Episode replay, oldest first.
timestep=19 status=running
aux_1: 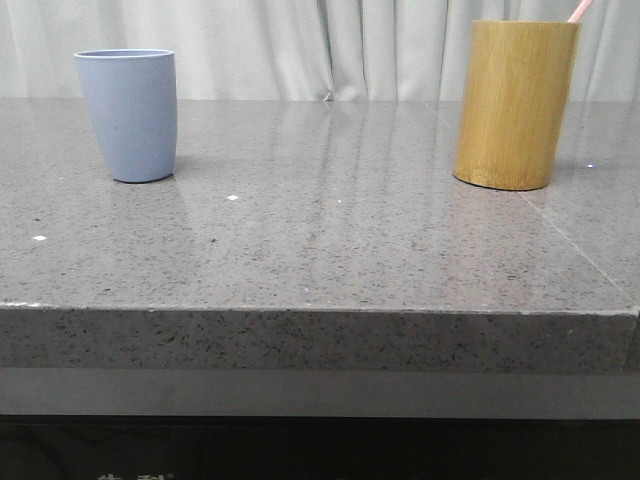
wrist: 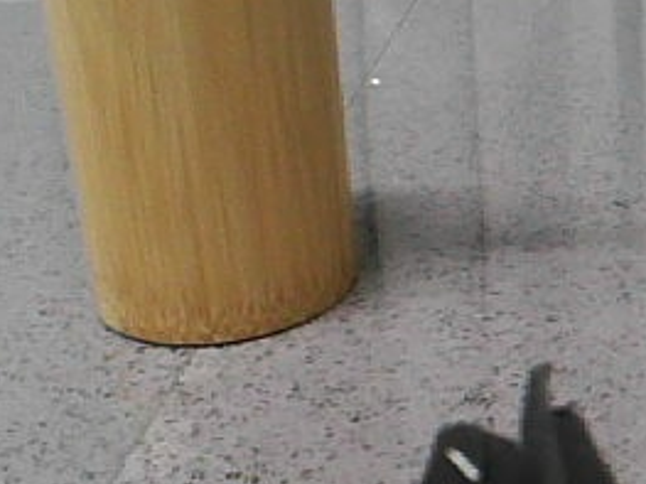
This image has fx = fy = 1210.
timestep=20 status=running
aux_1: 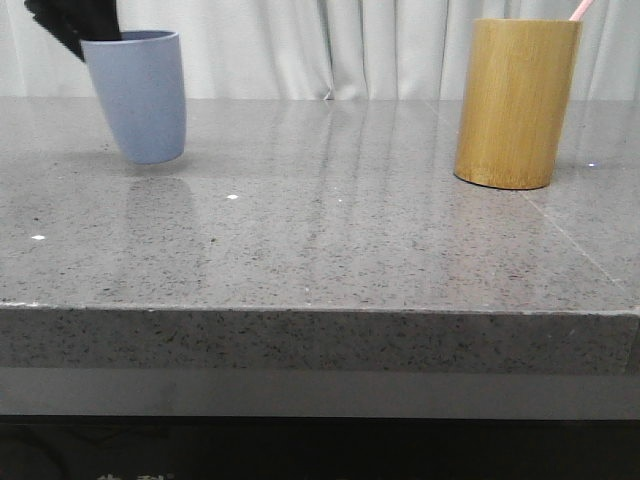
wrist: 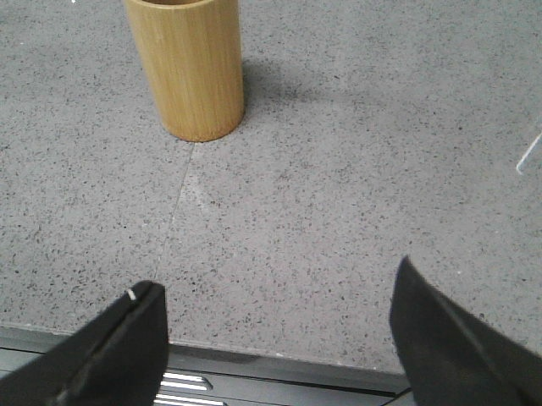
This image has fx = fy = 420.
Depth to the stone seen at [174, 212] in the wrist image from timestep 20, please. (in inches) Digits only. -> 13.2
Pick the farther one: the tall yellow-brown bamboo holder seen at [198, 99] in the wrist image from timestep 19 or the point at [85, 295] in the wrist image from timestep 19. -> point at [85, 295] in the wrist image from timestep 19
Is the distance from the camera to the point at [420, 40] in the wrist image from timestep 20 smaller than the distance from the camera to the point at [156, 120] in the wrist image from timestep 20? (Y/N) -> N
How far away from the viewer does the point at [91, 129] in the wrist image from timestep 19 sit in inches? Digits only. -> 13.5
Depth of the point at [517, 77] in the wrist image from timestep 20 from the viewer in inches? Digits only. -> 16.4
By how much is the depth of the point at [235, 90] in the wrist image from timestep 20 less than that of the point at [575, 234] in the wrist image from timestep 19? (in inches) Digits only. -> 2.1
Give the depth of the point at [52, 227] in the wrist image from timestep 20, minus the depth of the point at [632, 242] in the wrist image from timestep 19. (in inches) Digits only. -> -2.4
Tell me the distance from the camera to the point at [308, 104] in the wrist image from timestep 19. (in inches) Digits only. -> 13.4
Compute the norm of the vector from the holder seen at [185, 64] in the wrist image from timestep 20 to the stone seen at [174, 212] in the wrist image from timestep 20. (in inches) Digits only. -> 4.5
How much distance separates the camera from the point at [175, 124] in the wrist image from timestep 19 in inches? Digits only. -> 13.1
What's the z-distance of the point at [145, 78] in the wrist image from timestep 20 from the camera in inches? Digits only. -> 16.7
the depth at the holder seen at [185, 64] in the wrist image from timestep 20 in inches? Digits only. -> 11.9
